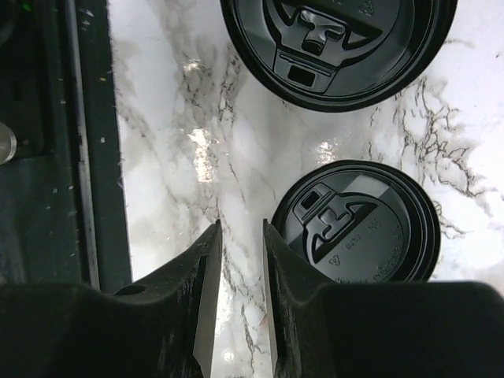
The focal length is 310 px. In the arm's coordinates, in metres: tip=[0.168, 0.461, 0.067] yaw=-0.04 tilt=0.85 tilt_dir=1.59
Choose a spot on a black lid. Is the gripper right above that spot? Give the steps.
Black lid: at (329, 55)
Spot straight below the gripper: (250, 218)
Offset right in the picture ≈ 0.039 m
Offset up in the picture ≈ 0.076 m
Picture right, in the arm's axes = (cos(yaw), sin(yaw)) = (cos(-0.04), sin(-0.04)) = (0.999, -0.040)
Picture up, in the arm's axes = (-sin(yaw), cos(yaw)) = (0.040, 0.999)
Move = offset right · picture right + offset up · picture up = 0.039 · (0.999, -0.040) + 0.076 · (0.040, 0.999) = (0.042, 0.074) m
Target = tip + move = (0.168, 0.461) + (0.042, 0.074) = (0.210, 0.535) m
Length of the move = √(0.042² + 0.074²) = 0.085 m
Lined up (within 0.02 m)? 0.085 ≥ 0.02, so no
